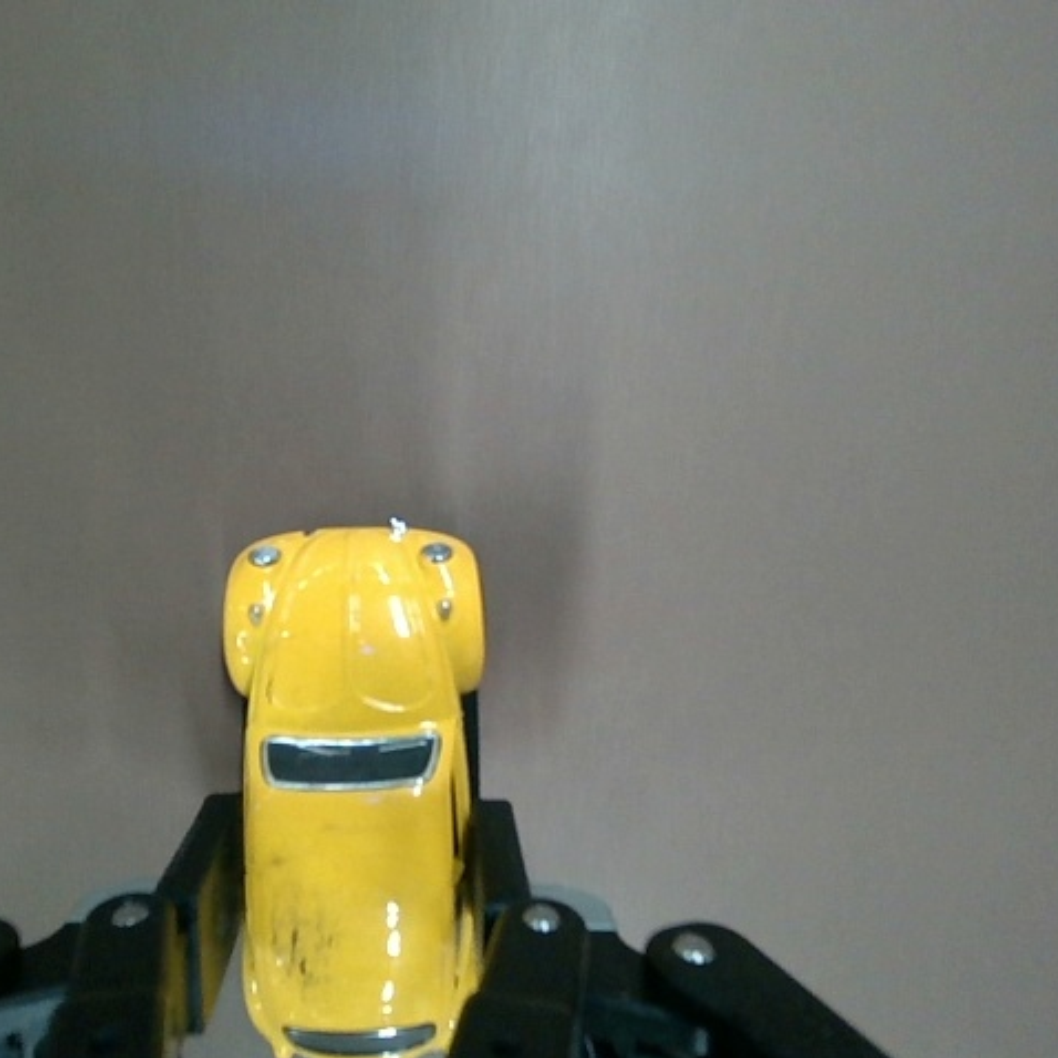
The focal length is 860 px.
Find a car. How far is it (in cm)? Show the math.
Position in the image: (353, 775)
Edges: (244, 790), (472, 790)
Size in pixels = 472 - 244 = 228 px
Physical size ≈ 3.8 cm
Depth = focal length · physical size / size in pixels = 860 · 3.8 / 228 = 14.3 cm
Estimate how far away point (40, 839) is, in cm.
17.1
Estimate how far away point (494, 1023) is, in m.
0.089
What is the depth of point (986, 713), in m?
0.179
